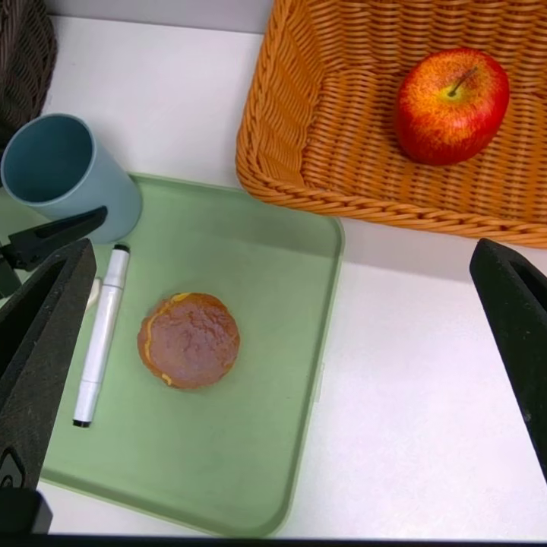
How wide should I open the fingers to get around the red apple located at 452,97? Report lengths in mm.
roughly 73 mm
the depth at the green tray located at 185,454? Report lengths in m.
Roughly 0.39 m.
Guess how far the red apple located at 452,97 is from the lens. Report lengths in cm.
It's 34 cm away.
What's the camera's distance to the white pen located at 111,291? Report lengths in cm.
Maybe 42 cm.
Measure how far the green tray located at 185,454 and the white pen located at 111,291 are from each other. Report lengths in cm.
Straight line: 15 cm.
